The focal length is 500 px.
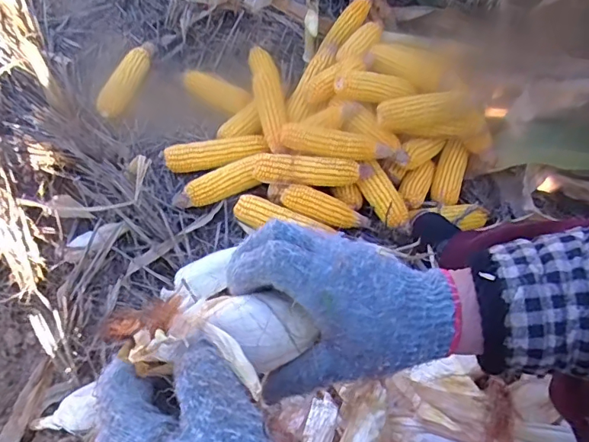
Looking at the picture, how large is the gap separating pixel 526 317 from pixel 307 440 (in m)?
0.32

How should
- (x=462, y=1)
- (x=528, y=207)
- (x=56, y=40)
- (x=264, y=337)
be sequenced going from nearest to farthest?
(x=264, y=337)
(x=528, y=207)
(x=462, y=1)
(x=56, y=40)

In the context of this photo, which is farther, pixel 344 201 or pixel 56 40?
pixel 56 40

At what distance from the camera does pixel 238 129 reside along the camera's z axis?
1063 mm

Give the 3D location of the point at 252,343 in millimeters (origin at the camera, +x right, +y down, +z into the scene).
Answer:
(-25, 74, 300)

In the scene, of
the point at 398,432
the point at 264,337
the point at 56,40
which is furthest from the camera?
the point at 56,40

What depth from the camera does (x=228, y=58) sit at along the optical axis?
4.150ft

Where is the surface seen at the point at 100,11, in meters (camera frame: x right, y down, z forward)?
(-0.534, -0.577, 1.373)

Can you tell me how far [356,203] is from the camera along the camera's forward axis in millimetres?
954

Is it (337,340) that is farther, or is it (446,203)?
(446,203)

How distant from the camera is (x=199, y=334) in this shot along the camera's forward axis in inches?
11.28

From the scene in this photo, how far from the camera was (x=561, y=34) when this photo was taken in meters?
1.15

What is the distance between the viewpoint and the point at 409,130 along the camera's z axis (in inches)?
40.14

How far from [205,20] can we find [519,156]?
0.82m

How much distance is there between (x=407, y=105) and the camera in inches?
36.92

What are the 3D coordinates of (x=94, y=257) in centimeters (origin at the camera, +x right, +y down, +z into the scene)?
(-36.5, 6.7, 91.1)

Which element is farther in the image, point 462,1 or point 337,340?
point 462,1

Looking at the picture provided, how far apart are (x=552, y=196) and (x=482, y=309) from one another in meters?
0.79

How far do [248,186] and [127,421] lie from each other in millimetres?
725

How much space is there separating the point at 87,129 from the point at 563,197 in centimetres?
101.7

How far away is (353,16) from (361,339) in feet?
3.43

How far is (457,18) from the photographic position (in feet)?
3.82

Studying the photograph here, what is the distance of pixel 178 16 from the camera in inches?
49.79
